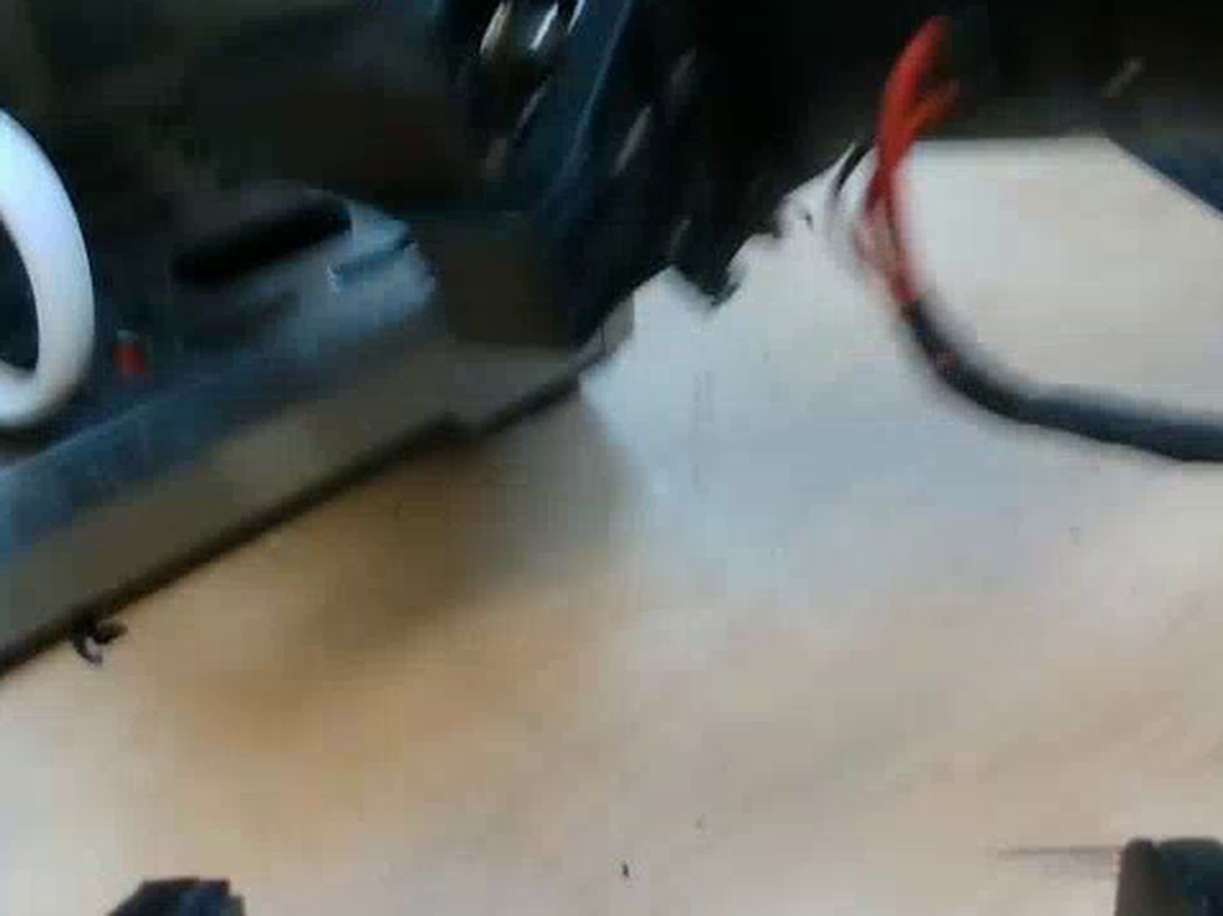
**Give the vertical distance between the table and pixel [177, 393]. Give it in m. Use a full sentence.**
Pixel [177, 393] is 0.056 m above the table.

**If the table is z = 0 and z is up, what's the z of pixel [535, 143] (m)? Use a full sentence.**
Pixel [535, 143] is 0.218 m above the table.

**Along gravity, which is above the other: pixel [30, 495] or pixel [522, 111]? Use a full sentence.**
The one that's higher is pixel [522, 111].

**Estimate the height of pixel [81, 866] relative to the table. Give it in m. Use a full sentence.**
Relative to the table, the height of pixel [81, 866] is 0.000 m.

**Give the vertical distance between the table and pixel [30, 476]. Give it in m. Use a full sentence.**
Measured up from the table, pixel [30, 476] is at 0.056 m.

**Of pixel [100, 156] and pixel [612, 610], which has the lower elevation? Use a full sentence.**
Of pixel [100, 156] and pixel [612, 610], pixel [612, 610] is lower.

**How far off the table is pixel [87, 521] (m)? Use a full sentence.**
Relative to the table, the height of pixel [87, 521] is 0.048 m.

